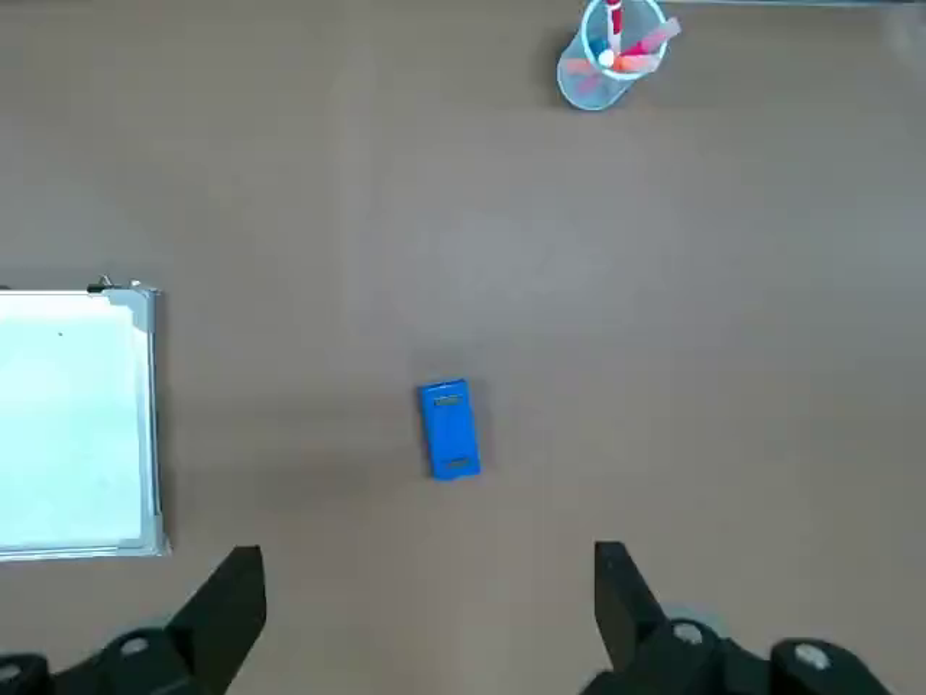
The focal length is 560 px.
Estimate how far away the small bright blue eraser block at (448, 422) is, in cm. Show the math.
Actual size ≈ 10.8 cm
Opposite edges: (442, 382), (457, 476)
Size in the image = √((457 − 442)² + (476 − 382)²) = 95 px
Depth = focal length × actual size ÷ size in the image = 560 × 10.8 ÷ 95 = 63.7 cm
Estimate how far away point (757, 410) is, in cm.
69.5
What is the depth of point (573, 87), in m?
0.625
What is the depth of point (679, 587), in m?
0.698
